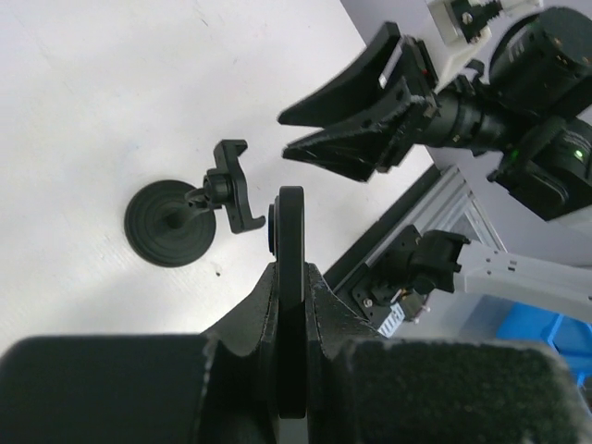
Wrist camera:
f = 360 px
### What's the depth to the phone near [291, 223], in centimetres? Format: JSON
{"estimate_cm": 11.1}

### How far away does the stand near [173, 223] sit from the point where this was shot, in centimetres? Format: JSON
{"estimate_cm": 45.0}

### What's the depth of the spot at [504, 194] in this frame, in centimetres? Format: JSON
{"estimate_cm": 74.7}

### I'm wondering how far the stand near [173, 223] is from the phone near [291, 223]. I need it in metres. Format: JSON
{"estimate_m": 0.372}

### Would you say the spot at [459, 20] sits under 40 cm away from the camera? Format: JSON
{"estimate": true}

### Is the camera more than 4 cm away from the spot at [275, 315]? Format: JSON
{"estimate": true}

